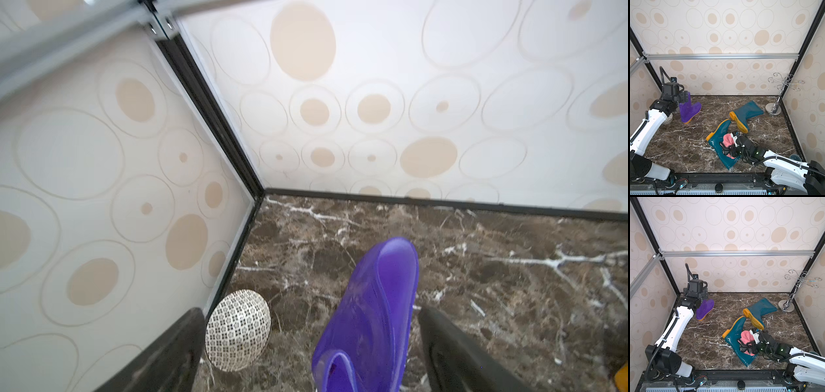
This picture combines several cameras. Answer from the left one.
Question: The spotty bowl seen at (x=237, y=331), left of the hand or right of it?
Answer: Left.

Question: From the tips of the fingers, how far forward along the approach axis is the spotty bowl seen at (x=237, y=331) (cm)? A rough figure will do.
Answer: 17 cm.

